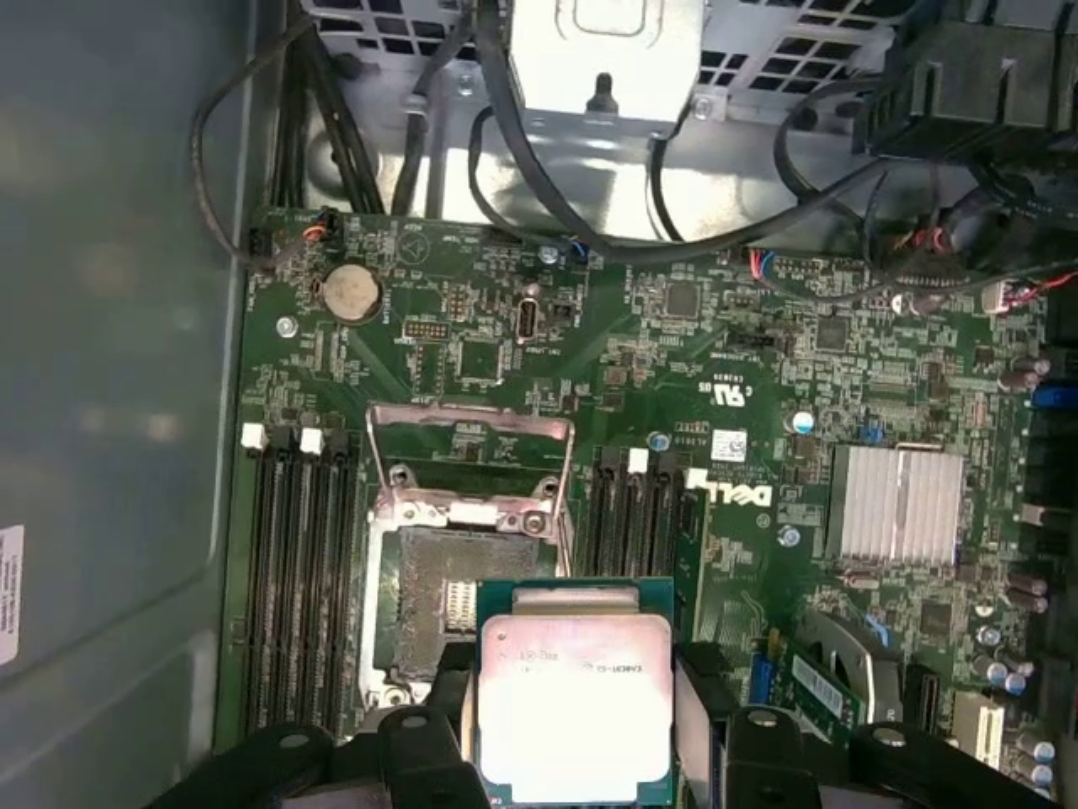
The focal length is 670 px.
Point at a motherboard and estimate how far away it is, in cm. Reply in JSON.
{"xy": [811, 462], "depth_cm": 25.6}
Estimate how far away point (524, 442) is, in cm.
25.2
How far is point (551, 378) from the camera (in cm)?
25.3
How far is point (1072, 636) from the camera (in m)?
0.246
